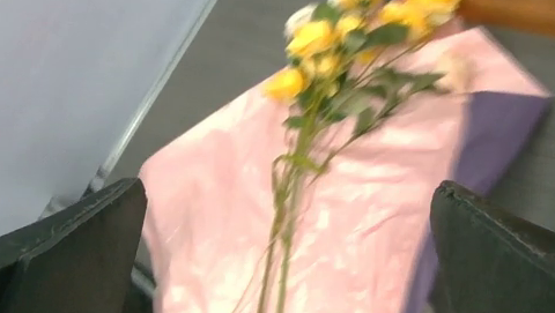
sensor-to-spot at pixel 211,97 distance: 76 cm
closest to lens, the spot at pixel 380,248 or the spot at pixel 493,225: The spot at pixel 493,225
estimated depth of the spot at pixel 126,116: 90 cm
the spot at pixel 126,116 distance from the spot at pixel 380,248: 55 cm
